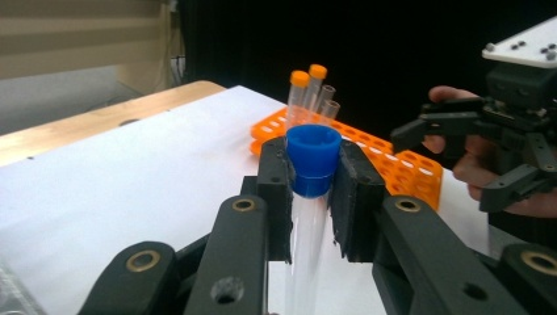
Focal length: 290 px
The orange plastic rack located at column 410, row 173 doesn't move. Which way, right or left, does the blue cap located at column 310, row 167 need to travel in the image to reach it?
right
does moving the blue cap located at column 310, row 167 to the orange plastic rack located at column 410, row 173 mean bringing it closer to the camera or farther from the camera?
farther
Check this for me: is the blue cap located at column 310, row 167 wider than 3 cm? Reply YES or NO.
NO
